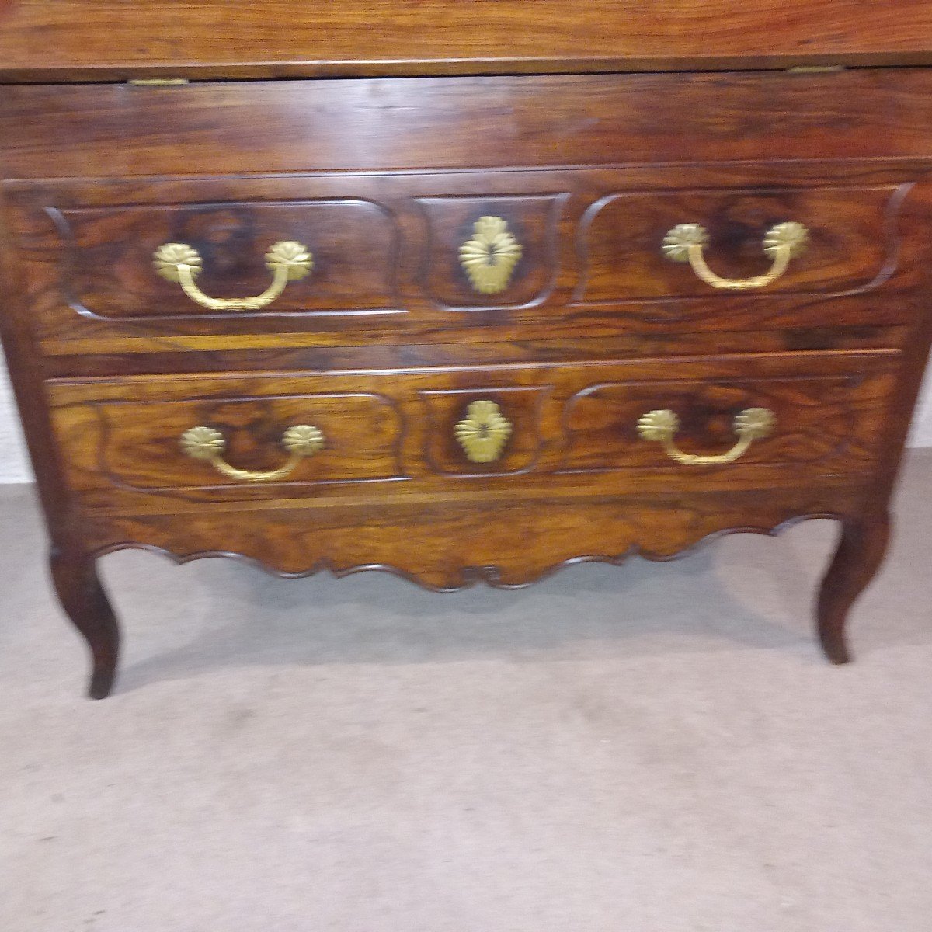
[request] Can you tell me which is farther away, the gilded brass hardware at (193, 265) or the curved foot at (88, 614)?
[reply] It would be the curved foot.
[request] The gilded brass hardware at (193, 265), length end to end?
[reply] Looks like 149 mm.
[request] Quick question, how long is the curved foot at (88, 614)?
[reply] I make the curved foot at (88, 614) about 174 mm.
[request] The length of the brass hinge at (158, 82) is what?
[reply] Around 57 mm, longest side.
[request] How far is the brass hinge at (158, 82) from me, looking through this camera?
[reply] Its depth is about 1106 mm.
